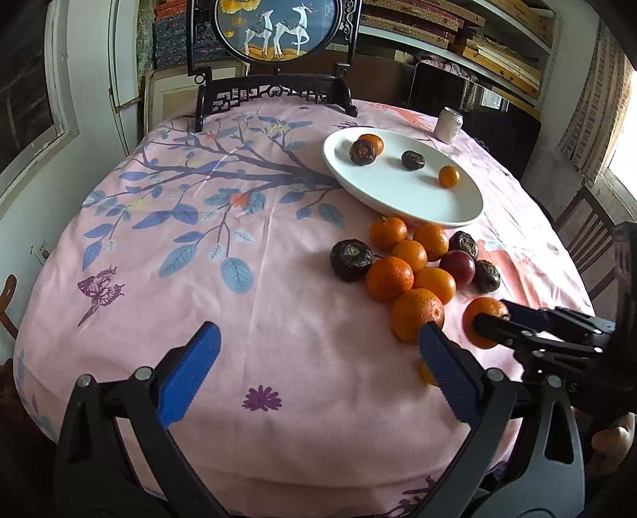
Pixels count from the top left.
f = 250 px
how far away is the surface at (145,259) from the camera in this shot Answer: Roughly 20.2 cm.
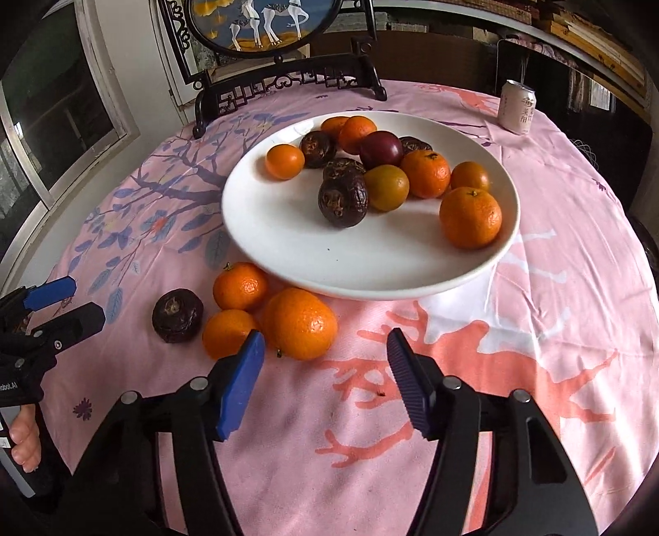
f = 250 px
how far away is the surface at (145,383) from the camera in this shot Answer: Roughly 13.6 cm.
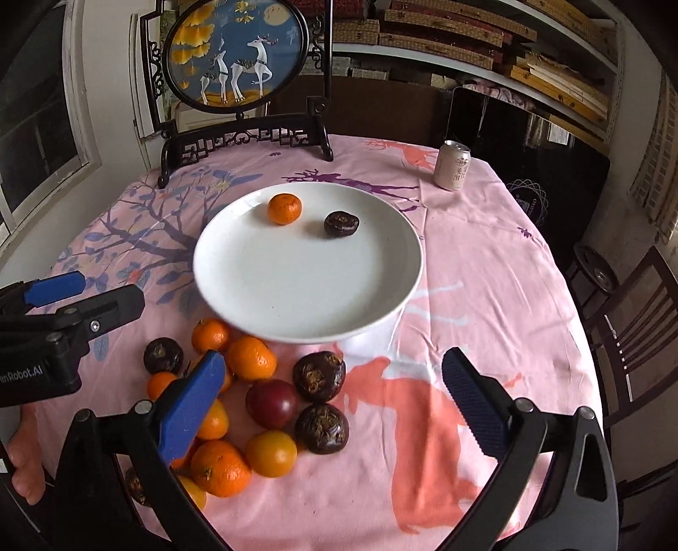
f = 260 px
how far away is the surface at (390,70) from the camera in this shot Answer: Roughly 95.1 cm.
